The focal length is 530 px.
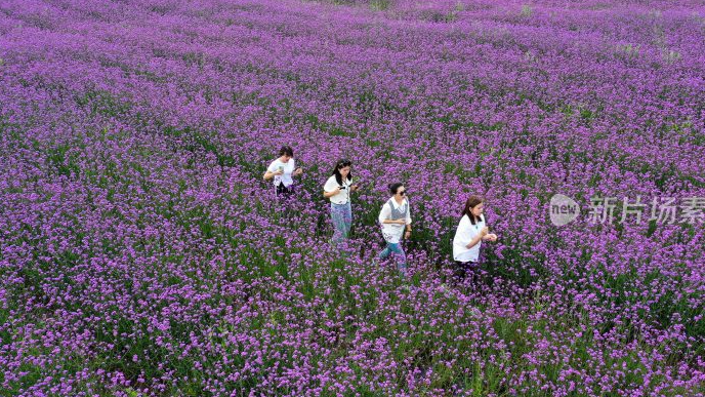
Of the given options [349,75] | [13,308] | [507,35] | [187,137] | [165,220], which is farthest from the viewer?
[507,35]

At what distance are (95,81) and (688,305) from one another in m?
11.0

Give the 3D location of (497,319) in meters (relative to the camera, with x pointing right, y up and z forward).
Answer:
(1.34, -1.11, 4.79)

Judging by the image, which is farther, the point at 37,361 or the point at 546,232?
the point at 546,232

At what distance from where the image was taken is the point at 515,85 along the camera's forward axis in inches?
410

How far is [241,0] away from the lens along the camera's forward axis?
64.4 feet

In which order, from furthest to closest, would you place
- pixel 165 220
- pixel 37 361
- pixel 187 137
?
pixel 187 137 > pixel 165 220 > pixel 37 361

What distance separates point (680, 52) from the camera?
1190 centimetres

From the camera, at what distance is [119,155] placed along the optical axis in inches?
309

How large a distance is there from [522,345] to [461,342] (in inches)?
20.9

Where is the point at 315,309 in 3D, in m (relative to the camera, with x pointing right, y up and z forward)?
(-0.36, -1.07, 5.05)

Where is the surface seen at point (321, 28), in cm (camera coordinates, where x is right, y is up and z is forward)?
(-91, 499, 1558)

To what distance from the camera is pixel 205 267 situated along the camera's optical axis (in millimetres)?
5460

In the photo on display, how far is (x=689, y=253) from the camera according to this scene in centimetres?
520

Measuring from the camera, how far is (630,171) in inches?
286

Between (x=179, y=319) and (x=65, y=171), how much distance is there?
14.1 ft

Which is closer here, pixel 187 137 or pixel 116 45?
pixel 187 137

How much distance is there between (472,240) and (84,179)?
5329 mm

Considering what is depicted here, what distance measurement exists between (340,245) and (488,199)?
2005 mm

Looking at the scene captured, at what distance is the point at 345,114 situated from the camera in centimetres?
960

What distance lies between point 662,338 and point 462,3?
15.8m

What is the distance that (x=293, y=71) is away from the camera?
11.8 metres

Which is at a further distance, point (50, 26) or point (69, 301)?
point (50, 26)
